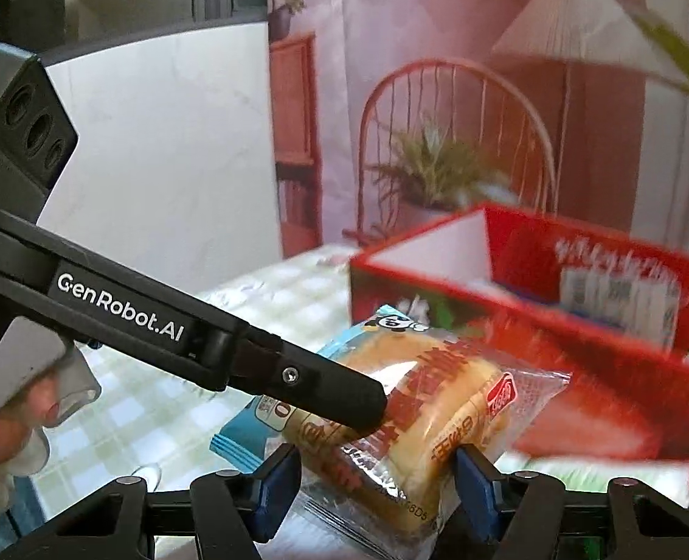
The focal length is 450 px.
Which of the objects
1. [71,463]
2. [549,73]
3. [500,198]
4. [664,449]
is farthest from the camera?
[500,198]

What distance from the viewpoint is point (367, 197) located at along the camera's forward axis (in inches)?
35.64

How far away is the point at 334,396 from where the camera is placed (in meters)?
0.124

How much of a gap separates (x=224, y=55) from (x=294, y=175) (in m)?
0.438

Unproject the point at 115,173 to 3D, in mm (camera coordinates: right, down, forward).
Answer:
(-625, -308, 1115)

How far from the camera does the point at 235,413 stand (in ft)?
1.261

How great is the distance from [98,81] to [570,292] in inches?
48.17

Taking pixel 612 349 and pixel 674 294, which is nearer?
pixel 612 349

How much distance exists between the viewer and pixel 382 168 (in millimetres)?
838

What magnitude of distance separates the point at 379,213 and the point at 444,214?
0.175 meters

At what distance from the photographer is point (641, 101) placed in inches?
17.95

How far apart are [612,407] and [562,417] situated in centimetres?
3.5

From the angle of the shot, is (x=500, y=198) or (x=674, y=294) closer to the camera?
(x=674, y=294)

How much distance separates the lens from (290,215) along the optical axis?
115.0 centimetres

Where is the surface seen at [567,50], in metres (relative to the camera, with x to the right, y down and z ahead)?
(0.287, -0.320, 0.504)

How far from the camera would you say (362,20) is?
777 millimetres

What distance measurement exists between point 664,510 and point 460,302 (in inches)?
8.76

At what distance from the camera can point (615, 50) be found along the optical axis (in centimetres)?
45.4

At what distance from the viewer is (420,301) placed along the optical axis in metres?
0.306

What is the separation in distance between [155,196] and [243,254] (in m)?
0.317

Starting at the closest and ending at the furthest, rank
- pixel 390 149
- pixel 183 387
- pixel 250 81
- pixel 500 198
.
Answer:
pixel 183 387 < pixel 500 198 < pixel 390 149 < pixel 250 81

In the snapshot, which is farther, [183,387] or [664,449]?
[183,387]

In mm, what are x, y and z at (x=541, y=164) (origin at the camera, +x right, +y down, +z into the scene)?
(275, -172, 592)
